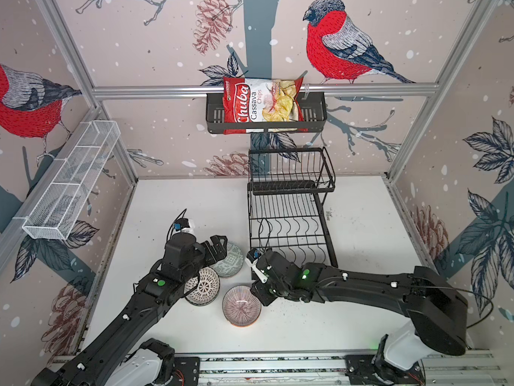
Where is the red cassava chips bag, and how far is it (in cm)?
(245, 100), 88.3 cm
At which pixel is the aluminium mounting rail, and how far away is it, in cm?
(479, 370), 76.0 cm
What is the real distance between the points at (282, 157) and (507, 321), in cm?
89.2
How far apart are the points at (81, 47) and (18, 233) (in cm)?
59.5
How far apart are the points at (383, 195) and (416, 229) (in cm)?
19.1
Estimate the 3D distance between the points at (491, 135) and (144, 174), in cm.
126.3
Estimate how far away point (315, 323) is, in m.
0.834
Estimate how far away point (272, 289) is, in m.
0.708
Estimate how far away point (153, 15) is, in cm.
80.0
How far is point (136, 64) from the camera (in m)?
0.893
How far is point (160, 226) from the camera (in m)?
1.073
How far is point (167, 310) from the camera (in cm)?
57.5
